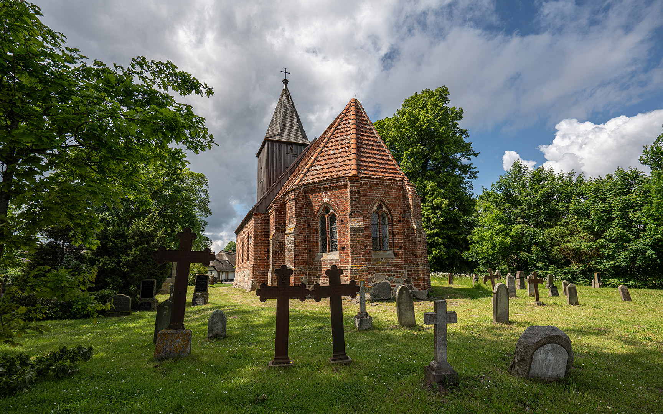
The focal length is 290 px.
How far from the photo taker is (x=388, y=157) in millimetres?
14188

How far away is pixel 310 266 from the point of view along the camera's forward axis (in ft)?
42.6

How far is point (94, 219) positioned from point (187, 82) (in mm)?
4775

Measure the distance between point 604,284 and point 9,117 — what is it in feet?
91.4

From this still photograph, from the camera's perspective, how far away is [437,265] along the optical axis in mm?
23219

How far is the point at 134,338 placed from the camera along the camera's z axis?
7.12 m

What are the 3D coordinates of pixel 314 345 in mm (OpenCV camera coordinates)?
(-364, 2959, 6203)

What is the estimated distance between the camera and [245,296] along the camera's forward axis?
15766mm

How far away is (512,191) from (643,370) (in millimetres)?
24266

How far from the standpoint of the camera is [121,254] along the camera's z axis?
1262 cm

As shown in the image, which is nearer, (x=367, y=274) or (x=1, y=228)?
(x=1, y=228)

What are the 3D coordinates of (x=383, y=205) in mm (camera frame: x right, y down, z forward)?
(2326, -60, 12914)

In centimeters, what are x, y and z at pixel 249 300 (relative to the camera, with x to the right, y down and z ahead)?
(-388, 444, 1376)

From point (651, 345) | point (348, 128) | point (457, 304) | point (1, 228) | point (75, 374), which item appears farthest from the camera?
point (348, 128)

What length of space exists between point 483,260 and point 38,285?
2552cm

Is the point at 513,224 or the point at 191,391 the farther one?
the point at 513,224

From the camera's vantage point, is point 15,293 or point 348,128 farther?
point 348,128

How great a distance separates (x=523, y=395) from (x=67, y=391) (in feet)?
20.3

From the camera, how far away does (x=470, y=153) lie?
24.0m

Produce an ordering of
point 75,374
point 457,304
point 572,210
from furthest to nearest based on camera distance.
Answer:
point 572,210, point 457,304, point 75,374

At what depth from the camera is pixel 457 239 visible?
22.7 metres

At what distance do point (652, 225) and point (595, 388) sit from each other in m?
20.1

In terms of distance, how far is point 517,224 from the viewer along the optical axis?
24000 mm
